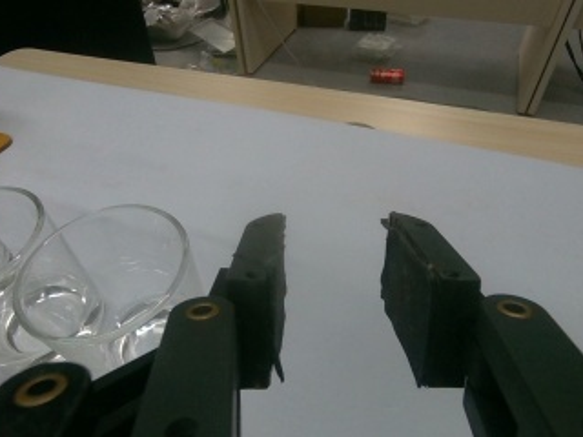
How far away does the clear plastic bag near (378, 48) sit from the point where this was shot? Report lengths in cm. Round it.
about 190 centimeters
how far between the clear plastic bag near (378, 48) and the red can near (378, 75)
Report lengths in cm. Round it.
about 26 centimeters
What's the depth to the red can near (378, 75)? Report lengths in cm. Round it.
about 173 centimeters
